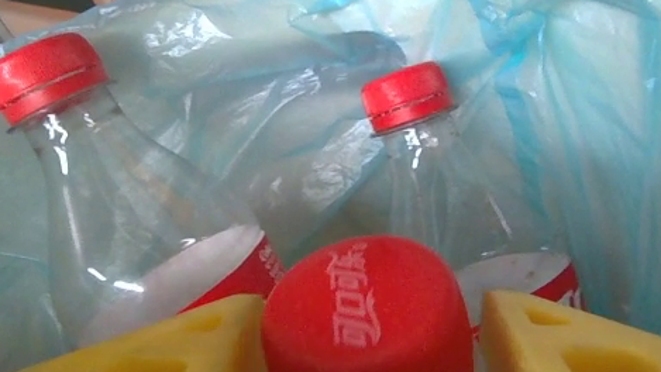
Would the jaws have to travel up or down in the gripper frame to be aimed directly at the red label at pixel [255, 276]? Down.
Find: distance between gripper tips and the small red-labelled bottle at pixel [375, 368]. 19 mm.
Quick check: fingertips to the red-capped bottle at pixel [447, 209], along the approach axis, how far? 94 mm.
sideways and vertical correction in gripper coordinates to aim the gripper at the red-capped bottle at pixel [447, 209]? Right by 28 mm / down by 45 mm.
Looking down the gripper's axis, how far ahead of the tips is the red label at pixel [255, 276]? 55 mm.
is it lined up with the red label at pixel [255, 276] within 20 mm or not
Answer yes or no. No.
